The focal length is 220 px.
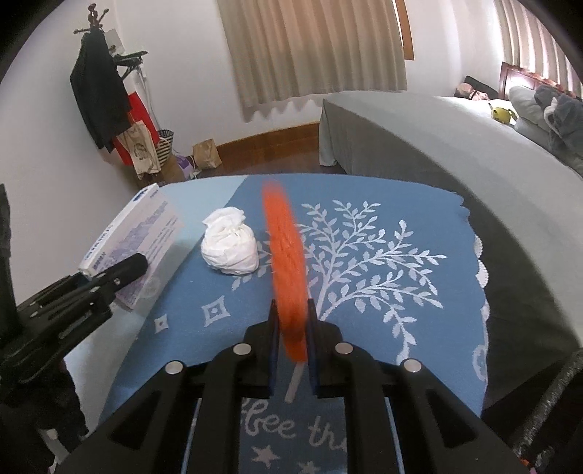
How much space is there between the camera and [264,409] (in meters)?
0.124

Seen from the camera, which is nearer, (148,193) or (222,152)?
(148,193)

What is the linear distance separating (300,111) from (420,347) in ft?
6.832

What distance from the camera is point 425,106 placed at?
830mm

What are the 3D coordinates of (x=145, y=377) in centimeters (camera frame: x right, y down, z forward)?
(-13.5, 11.8, 14.6)

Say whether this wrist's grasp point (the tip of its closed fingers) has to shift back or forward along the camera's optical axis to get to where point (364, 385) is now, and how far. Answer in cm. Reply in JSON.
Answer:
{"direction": "back", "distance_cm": 7.4}

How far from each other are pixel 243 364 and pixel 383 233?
0.194 metres

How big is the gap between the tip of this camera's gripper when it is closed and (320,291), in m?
0.061

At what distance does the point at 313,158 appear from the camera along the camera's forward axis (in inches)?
64.85

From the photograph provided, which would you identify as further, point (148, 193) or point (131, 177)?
point (131, 177)

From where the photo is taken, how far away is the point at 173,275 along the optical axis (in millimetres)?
232

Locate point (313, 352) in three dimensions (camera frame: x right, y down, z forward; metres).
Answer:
(0.008, 0.039, 0.077)

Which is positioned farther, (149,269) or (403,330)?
(149,269)

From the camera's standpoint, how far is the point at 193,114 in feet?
5.256

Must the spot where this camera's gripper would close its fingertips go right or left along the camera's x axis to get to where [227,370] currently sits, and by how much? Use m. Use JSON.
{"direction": "left", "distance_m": 0.022}

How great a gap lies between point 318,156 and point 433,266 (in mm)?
1668

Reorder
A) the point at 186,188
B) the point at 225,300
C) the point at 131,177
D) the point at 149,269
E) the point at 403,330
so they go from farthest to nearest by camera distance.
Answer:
the point at 131,177, the point at 186,188, the point at 225,300, the point at 149,269, the point at 403,330

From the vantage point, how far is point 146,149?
1063 mm

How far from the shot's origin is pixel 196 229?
0.286m

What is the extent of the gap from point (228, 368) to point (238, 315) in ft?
0.403

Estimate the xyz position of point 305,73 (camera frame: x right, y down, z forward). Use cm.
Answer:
(10.6, -145.9, 144.4)

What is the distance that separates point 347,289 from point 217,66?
2.051 metres

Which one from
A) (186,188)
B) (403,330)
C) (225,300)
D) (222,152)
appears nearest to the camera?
(403,330)

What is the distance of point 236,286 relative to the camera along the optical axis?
20.6 centimetres

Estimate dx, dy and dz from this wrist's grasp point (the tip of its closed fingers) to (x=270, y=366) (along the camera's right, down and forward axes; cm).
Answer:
(-0.9, 0.5, -5.8)

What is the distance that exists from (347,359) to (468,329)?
0.140 metres

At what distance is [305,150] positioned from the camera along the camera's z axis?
1.795m
